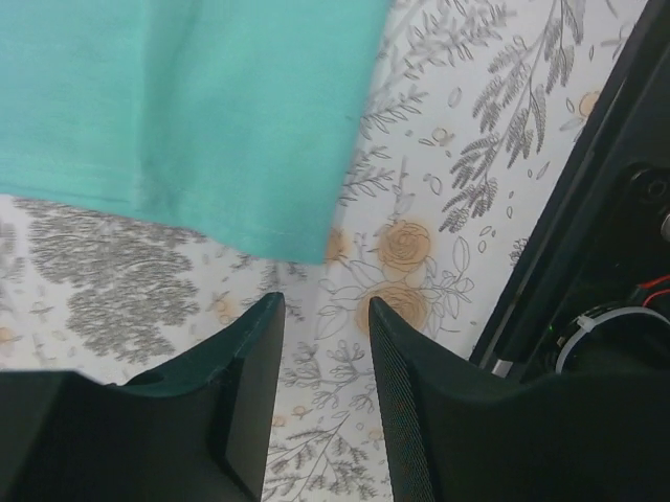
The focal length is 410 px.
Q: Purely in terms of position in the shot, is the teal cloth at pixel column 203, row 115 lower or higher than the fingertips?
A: Higher
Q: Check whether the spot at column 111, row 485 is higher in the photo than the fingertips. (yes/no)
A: No
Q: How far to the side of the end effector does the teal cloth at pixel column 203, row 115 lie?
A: Left 0.052 m
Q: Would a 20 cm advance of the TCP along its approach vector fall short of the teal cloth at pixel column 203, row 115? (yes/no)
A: No
